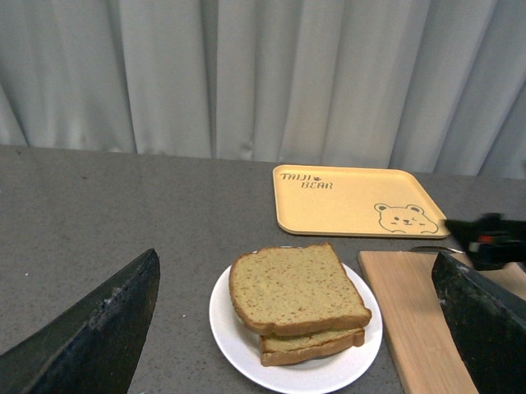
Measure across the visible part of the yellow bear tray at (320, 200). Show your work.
Physical size ~ 31.4 cm
Opposite edges: (275, 198), (435, 204)
Size in pixels = sqrt((435 - 275)**2 + (204 - 198)**2) = 160 px
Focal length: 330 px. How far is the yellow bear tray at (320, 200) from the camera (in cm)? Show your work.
Distance = focal length * physical size / size in pixels = 330 * 31.4 / 160 = 64.8 cm
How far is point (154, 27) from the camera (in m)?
0.603
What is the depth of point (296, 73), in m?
0.629
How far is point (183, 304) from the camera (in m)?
0.409
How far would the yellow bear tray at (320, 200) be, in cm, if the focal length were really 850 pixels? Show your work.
Distance = focal length * physical size / size in pixels = 850 * 31.4 / 160 = 166.8 cm
